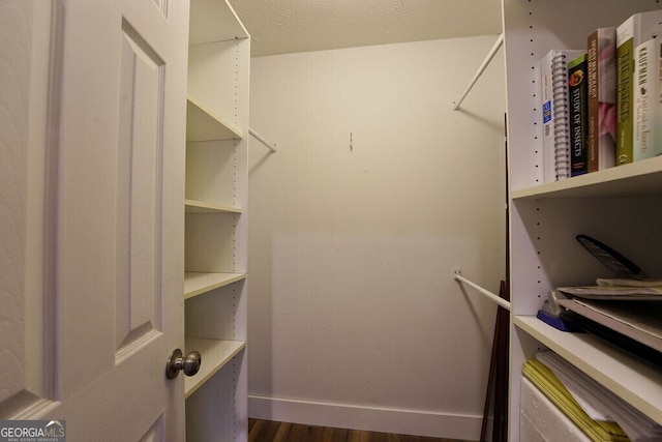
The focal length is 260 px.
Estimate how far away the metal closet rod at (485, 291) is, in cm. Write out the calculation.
Opposite edges: (453, 273), (510, 309)
Actual size ≈ 37.2 cm
Size in pixels = √((510 - 453)² + (309 - 273)²) = 67 px
Distance from the camera = focal length · actual size / size in pixels = 260 · 37.2 / 67 = 144.4 cm
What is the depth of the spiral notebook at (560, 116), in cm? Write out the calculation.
Opposite edges: (563, 49), (548, 182)
Actual size ≈ 34.8 cm
Size in pixels = √((563 - 548)² + (182 - 49)²) = 134 px
Distance from the camera = focal length · actual size / size in pixels = 260 · 34.8 / 134 = 67.5 cm
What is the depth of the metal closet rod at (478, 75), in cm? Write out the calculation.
Opposite edges: (504, 34), (453, 110)
Actual size ≈ 38.4 cm
Size in pixels = √((504 - 453)² + (110 - 34)²) = 92 px
Distance from the camera = focal length · actual size / size in pixels = 260 · 38.4 / 92 = 108.5 cm
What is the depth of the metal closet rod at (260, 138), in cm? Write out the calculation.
Opposite edges: (248, 128), (276, 151)
Actual size ≈ 22.2 cm
Size in pixels = √((276 - 248)² + (151 - 128)²) = 36 px
Distance from the camera = focal length · actual size / size in pixels = 260 · 22.2 / 36 = 160.3 cm
